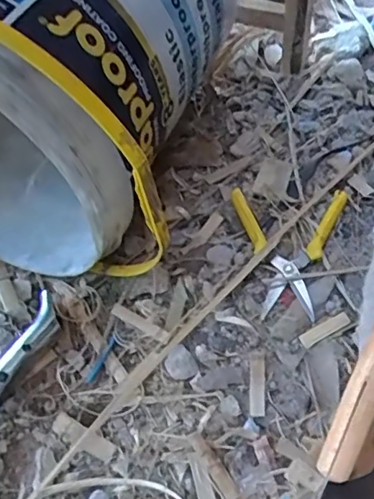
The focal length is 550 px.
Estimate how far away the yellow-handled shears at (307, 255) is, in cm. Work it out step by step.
Edges: (233, 189), (313, 323)
Real size parallel to the image plane ≈ 18.1 cm
Apparent size = √((313 − 233)² + (323 − 189)²) = 156 px
Depth = focal length × real size / apparent size = 550 × 18.1 / 156 = 63.8 cm
